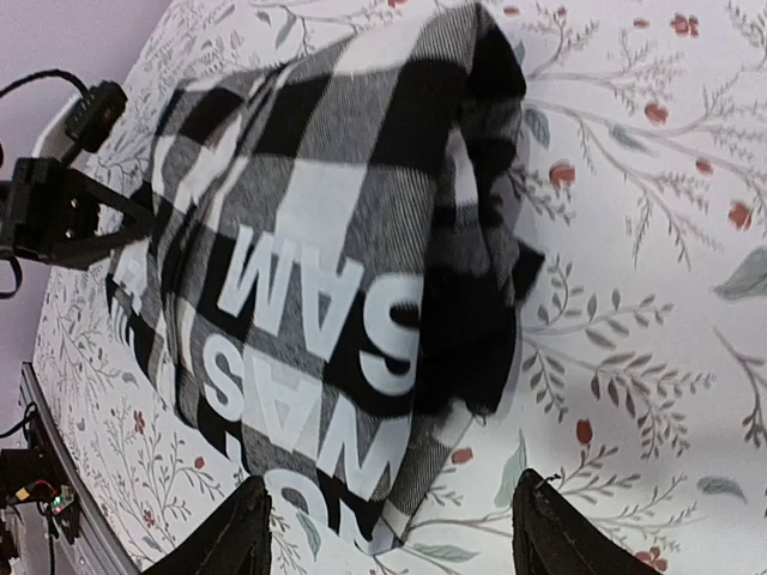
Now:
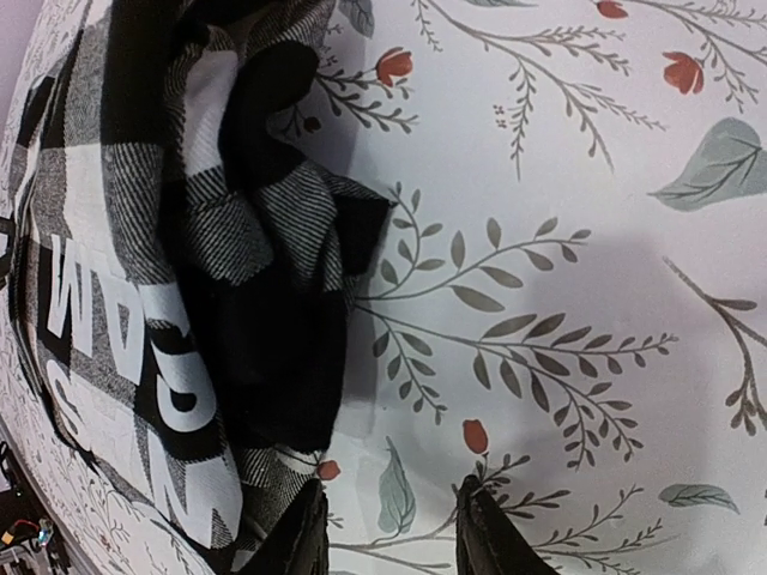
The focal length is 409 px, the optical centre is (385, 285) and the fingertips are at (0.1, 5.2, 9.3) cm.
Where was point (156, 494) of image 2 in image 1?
[324, 452]
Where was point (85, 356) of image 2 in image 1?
[268, 333]
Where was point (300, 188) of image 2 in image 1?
[504, 237]
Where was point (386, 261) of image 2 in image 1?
[542, 306]
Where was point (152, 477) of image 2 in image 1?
[328, 437]
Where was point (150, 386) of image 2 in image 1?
[352, 359]
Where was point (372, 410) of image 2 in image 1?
[512, 409]
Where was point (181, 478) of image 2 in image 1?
[371, 435]
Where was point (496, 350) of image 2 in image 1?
[607, 373]
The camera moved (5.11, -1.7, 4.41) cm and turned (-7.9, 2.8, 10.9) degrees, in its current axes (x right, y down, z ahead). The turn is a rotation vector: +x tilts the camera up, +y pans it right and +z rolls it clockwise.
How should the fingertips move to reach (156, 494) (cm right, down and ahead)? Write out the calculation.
Same point in image 1: (324, 452)
Lens distortion: too large to triangulate
Depth ≈ 9.9 cm
Right of the camera ≈ -6.9 cm
Down from the camera ≈ 6.3 cm
Offset = (right, down, depth) − fingertips = (-6.9, 6.3, 9.9) − (0.1, 5.2, 9.3) = (-7.0, 1.1, 0.6) cm
Would the fingertips close on that exact spot? no
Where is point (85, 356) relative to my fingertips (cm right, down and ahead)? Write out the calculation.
Same point in image 1: (268, 333)
Lens distortion: too large to triangulate
Depth ≈ 10.4 cm
Right of the camera ≈ -9.5 cm
Down from the camera ≈ 2.3 cm
Offset = (right, down, depth) − fingertips = (-9.5, 2.3, 10.4) − (0.1, 5.2, 9.3) = (-9.6, -2.9, 1.1) cm
Would the fingertips close on that exact spot? no
